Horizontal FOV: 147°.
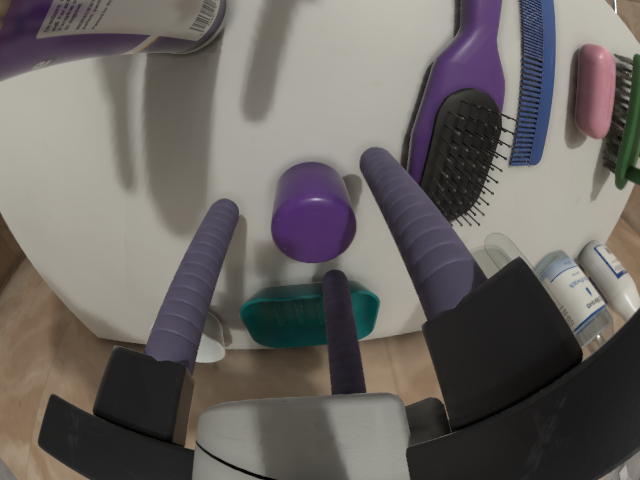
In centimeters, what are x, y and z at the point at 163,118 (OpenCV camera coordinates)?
(-9.4, -7.3, 11.7)

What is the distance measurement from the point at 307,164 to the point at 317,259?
5.6 cm

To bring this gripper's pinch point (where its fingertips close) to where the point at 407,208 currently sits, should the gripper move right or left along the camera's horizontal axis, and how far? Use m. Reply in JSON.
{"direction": "right", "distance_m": 0.030}

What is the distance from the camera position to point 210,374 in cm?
26.8

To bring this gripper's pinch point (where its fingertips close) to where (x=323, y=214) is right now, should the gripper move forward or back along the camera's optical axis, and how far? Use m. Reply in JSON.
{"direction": "back", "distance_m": 0.020}

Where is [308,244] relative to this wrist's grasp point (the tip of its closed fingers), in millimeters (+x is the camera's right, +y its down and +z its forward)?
(-1, 15, -8)

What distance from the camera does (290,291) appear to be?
0.199 metres

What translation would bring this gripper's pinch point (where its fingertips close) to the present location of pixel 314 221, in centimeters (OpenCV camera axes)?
(0.2, 0.4, -1.7)

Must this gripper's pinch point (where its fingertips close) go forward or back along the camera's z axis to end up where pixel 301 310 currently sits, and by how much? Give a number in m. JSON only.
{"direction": "forward", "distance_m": 0.088}

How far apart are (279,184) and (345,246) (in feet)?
0.174

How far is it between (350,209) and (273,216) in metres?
0.039

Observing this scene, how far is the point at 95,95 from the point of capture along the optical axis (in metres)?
0.094

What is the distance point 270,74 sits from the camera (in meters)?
0.111

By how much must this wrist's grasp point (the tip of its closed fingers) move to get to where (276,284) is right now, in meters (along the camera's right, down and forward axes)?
(-0.033, 0.052, 0.075)

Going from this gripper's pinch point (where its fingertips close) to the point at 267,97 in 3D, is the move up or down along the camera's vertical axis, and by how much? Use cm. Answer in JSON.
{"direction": "up", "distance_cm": 6.5}

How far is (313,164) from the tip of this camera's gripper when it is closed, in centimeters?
3.2

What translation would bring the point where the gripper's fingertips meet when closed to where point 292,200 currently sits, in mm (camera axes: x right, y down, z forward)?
(-8, -6, -23)

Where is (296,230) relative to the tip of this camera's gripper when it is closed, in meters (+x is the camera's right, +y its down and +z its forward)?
(-0.007, 0.008, -0.015)

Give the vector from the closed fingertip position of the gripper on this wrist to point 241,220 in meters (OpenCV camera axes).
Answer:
(-0.050, -0.001, 0.029)

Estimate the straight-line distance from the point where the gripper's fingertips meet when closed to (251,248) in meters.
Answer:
0.069
